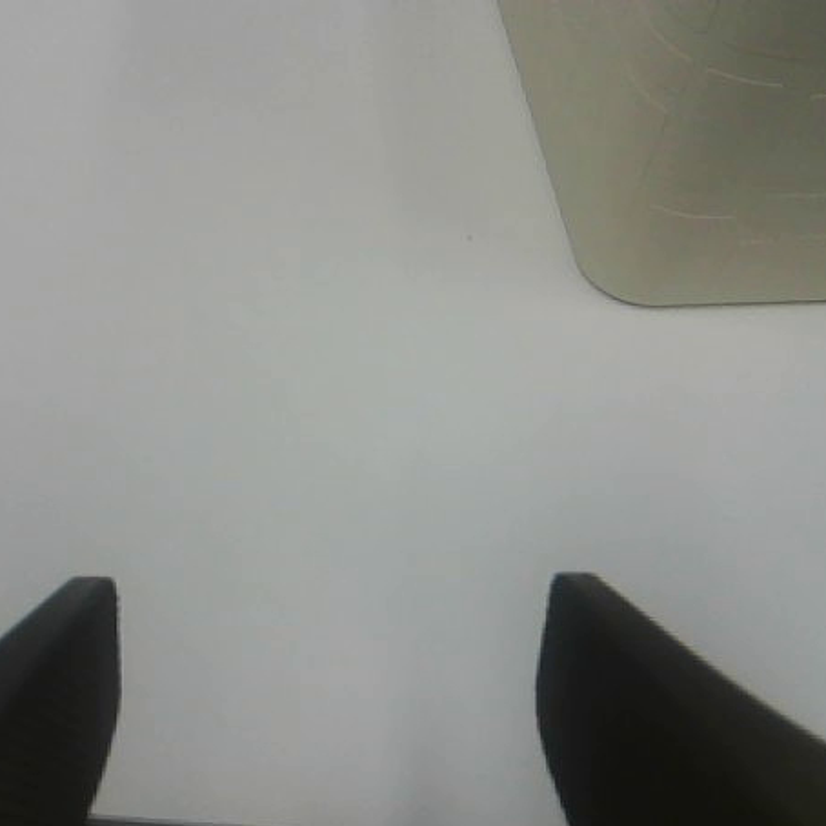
The left-right offset of the beige box at (730, 153) with respect to the end effector is 0.16 m right.
